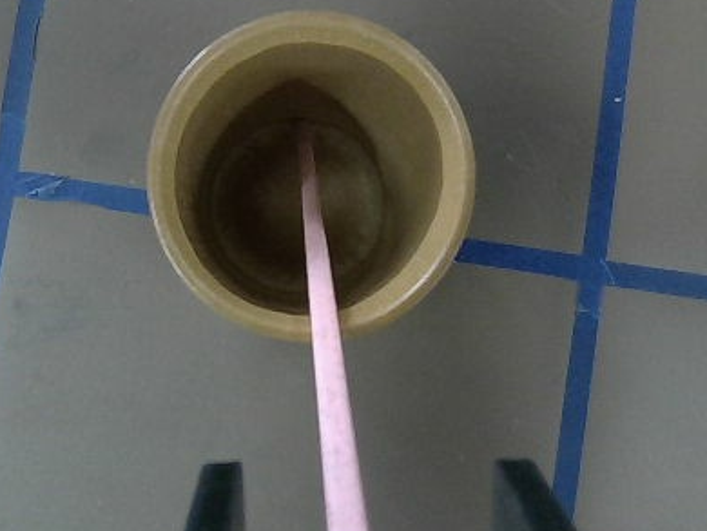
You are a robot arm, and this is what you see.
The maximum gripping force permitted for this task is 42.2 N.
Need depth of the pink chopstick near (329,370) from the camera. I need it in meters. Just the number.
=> 0.186
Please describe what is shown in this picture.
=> A thin pink stick rests in a tan cup on a grey surface marked with blue tape, with two dark gripper fingers visible at the bottom edge.
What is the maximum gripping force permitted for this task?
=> 42.2 N
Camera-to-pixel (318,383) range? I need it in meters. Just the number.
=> 0.185
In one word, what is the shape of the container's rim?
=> Round
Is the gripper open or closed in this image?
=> The gripper is open.
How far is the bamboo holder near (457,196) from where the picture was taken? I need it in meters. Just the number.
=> 0.211
